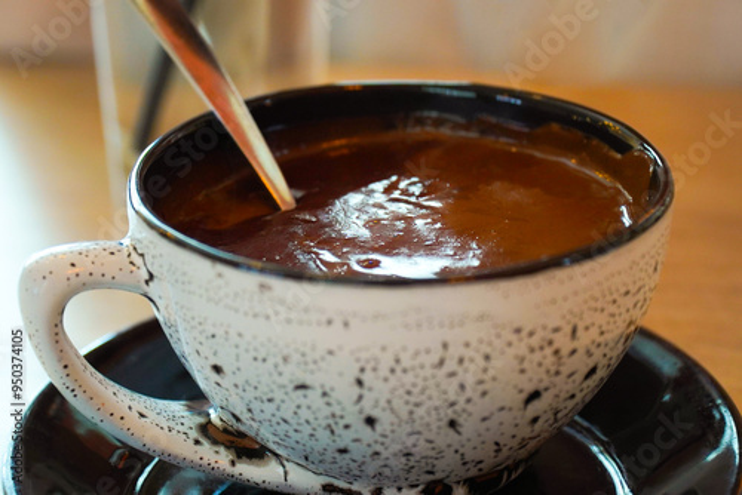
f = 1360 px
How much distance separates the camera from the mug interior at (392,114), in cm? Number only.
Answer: 29.7
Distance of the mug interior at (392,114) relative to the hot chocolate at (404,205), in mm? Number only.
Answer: 42
